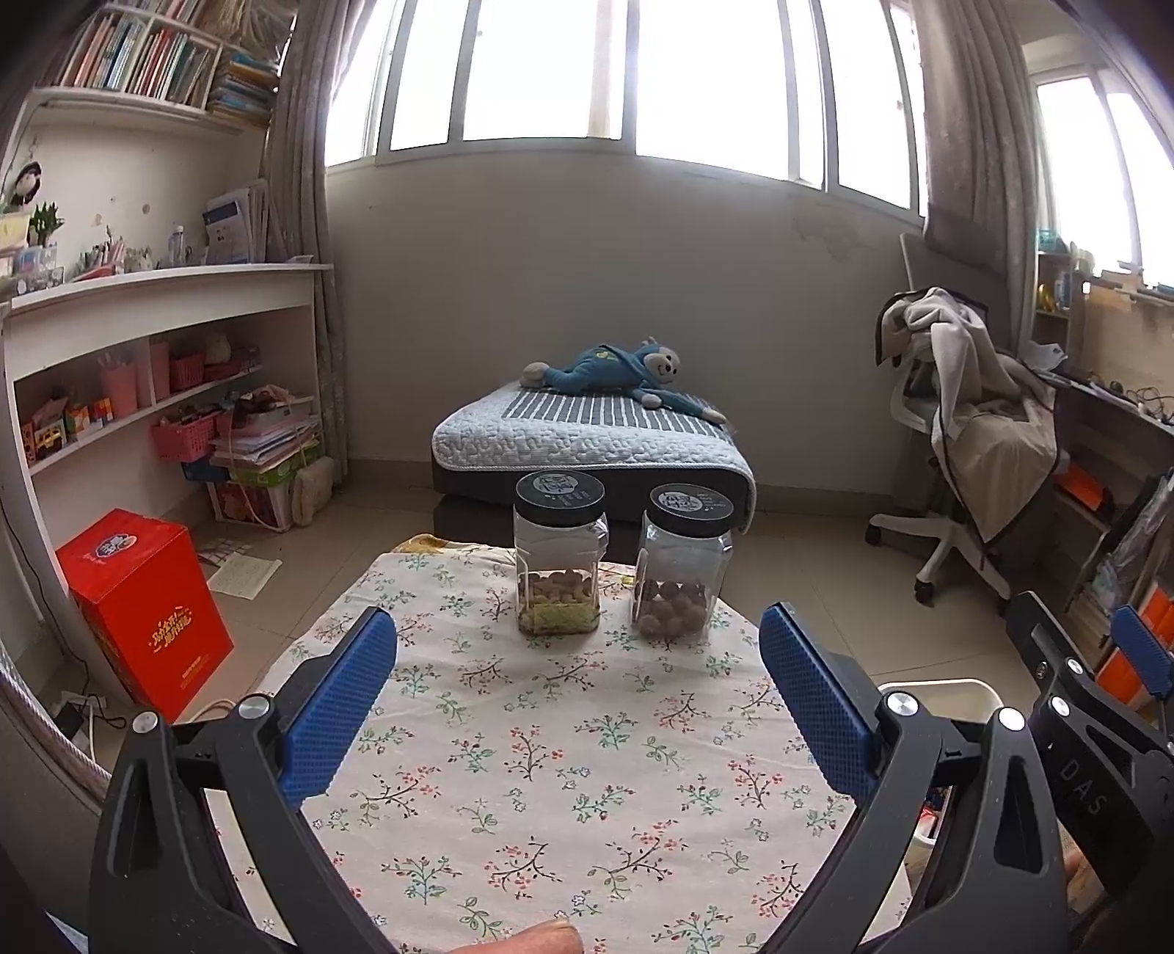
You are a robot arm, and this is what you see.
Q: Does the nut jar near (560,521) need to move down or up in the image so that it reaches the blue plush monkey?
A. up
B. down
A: A.
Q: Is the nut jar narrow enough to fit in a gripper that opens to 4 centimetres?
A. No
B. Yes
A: A.
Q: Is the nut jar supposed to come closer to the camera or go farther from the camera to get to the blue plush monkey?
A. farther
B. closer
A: A.
